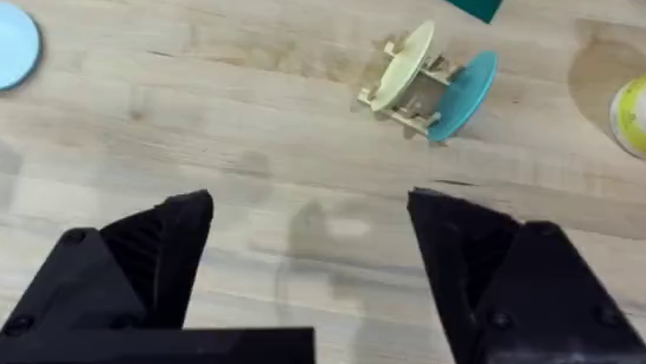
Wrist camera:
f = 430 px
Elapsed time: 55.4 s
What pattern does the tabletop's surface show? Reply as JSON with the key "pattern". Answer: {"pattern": "wood grain"}
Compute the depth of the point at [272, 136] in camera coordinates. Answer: 53.9cm
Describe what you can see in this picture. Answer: Two black gripper fingers reach in from the bottom over a light wooden surface. Near the top, a cream-coloured holder has a pale yellow disc and a blue-teal disc standing in it. A light blue round object, a dark teal piece and a white and yellow-green object are partly visible at the edges.
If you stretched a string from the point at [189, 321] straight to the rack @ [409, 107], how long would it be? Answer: 37.6cm
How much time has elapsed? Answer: The elapsed time is 55.4 s.
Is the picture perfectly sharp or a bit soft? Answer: A bit soft
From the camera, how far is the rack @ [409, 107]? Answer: 54.5cm
